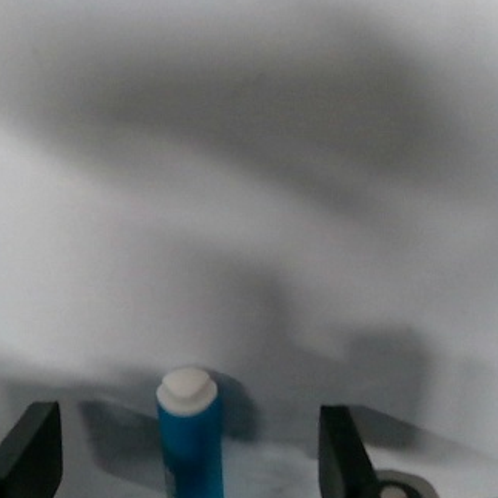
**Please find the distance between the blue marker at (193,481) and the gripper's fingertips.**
0.014 metres

